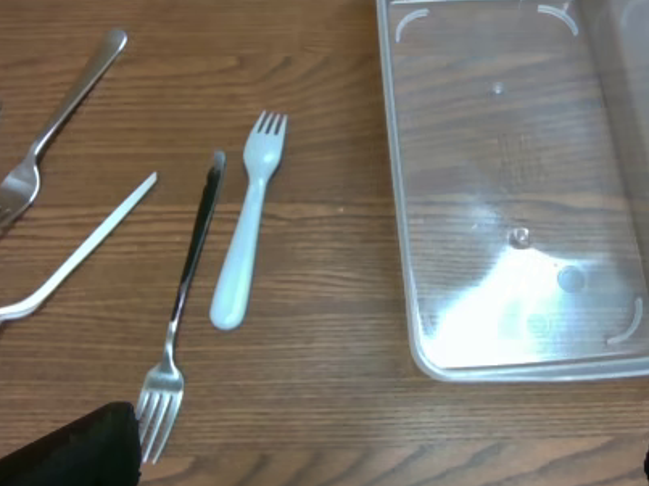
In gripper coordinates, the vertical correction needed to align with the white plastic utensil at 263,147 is 0.027 metres down.
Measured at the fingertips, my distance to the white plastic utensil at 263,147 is 0.299 metres.
